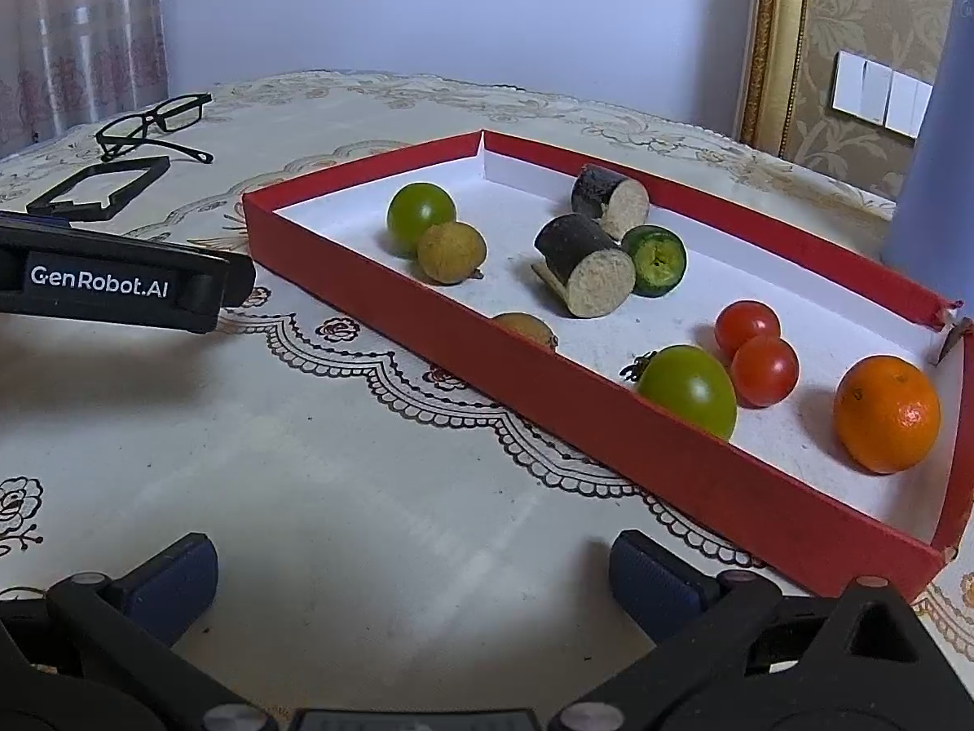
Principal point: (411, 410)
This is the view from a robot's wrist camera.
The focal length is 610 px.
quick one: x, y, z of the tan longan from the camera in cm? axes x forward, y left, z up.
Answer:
(25.8, -1.7, 6.2)
